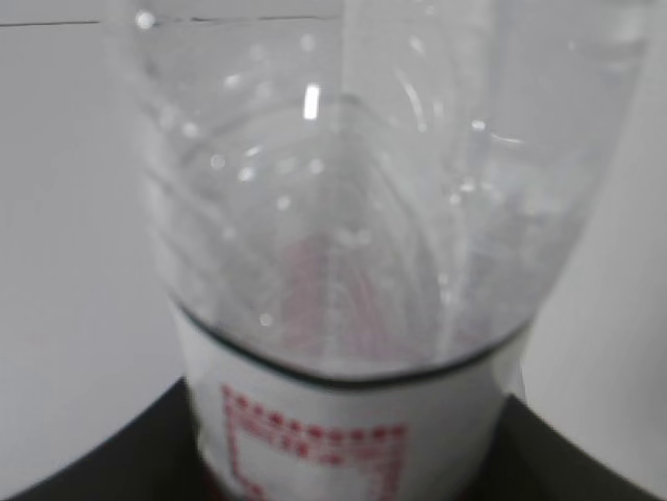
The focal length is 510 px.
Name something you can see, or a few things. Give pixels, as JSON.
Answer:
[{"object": "clear bottle", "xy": [354, 209]}]

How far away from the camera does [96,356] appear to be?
1.157 ft

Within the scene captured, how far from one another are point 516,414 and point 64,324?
348 millimetres

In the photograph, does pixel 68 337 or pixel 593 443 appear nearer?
pixel 593 443

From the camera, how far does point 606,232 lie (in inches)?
10.30

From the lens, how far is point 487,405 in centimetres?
9.3

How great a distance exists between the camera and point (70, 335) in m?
0.36

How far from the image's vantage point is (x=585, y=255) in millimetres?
279

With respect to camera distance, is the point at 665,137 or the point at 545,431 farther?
the point at 665,137

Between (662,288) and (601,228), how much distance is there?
4.8 centimetres

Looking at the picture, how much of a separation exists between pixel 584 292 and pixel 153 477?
267 millimetres

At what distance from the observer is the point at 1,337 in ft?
1.17

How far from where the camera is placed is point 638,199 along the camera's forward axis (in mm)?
238

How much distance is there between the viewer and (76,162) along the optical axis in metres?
0.38

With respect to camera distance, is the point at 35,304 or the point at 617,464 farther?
the point at 35,304

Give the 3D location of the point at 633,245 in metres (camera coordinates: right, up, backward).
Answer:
(0.141, -0.006, -0.243)

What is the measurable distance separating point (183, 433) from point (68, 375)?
0.32 metres

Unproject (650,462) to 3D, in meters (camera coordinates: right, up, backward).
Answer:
(0.147, -0.106, -0.239)
